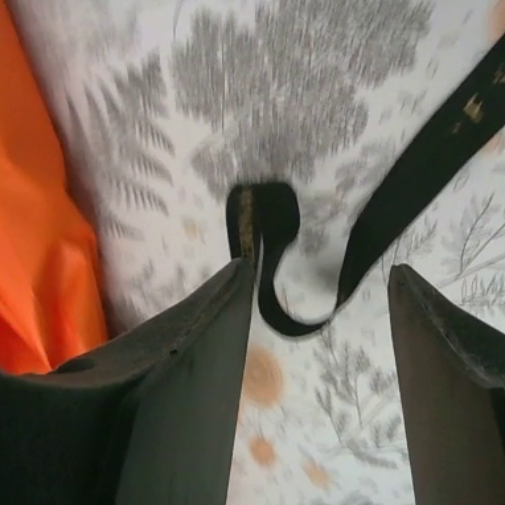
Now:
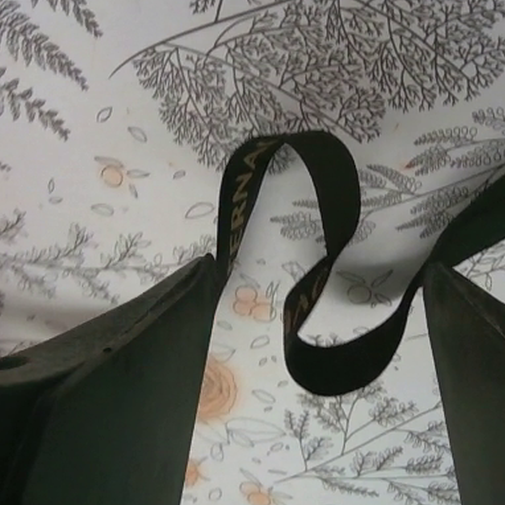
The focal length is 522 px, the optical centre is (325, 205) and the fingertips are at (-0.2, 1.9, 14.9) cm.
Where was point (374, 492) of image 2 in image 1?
[394, 464]
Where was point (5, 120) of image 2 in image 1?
[141, 211]
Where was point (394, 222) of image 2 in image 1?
[339, 231]
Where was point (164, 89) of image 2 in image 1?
[206, 176]
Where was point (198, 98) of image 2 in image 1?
[223, 177]
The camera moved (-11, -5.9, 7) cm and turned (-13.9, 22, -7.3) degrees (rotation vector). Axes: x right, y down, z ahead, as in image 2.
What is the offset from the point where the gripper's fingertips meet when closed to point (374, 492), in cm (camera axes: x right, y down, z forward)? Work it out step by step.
Same point in image 1: (394, 464)
Lens distortion: small
Corrected for the turn = (394, 464) rotated by (13.9, -22, 7.3) degrees = (168, 319)
Parallax in x = 168 - 374 = -206 px
Pixels from centre = 168 - 325 = -157 px
Depth = (focal length * move right - pixels from centre * move ahead) / parallax = (522 * (-11) - (-157) * 7) / (-206) = (-5742 - (-1099)) / (-206) = -4643 / (-206) = 22.5 cm
Right of the camera ~ 2.2 cm
Down from the camera ~ 12.5 cm
From the fingertips = (right, down, depth) - fingertips = (2.2, 12.5, 22.5) - (-0.2, 1.9, 14.9) = (2.4, 10.6, 7.6) cm
Is that point where the fingertips would close? no
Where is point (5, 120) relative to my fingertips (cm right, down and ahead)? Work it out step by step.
Same point in image 1: (141, 211)
Lens distortion: small
Corrected for the turn = (141, 211) rotated by (13.9, -22, 7.3) degrees = (-139, 18)
Parallax in x = -139 - 5 = -144 px
Pixels from centre = -139 - 325 = -464 px
Depth = (focal length * move right - pixels from centre * move ahead) / parallax = (522 * (-11) - (-464) * 7) / (-144) = (-5742 - (-3248)) / (-144) = -2494 / (-144) = 17.3 cm
Right of the camera = (x - centre x) * depth / focal length = (5 - 325) * 17.3 / 522 = -10.6 cm
Down from the camera = (y - centre y) * depth / focal length = (120 - 205) * 17.3 / 522 = -2.8 cm
From the fingertips = (right, down, depth) - fingertips = (-10.6, -2.8, 17.3) - (-0.2, 1.9, 14.9) = (-10.4, -4.7, 2.4) cm
Is that point where the fingertips would close? no
